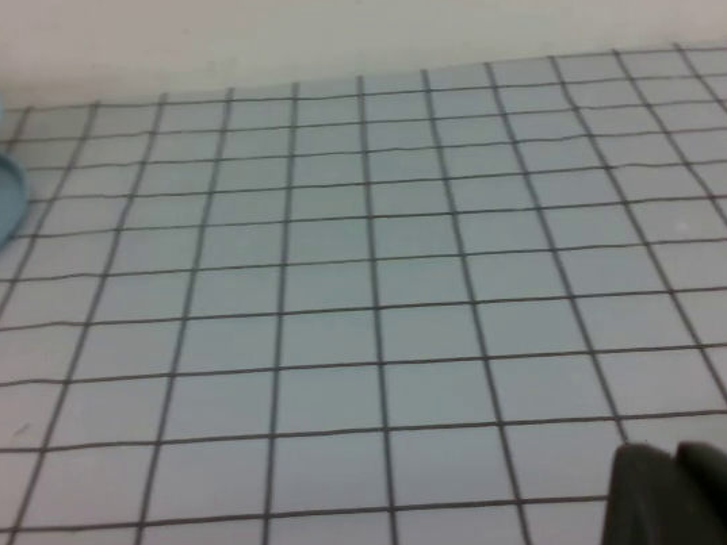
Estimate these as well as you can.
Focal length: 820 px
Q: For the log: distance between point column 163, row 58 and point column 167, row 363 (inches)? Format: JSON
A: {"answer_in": 10.4}
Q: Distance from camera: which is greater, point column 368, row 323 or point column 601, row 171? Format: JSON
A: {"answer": "point column 601, row 171"}
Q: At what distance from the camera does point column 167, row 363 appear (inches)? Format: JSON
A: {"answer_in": 13.9}
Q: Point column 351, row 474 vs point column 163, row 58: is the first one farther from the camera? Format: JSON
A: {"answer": false}
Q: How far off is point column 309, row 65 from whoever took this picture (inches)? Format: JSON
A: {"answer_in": 21.9}
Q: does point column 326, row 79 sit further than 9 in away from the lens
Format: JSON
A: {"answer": true}
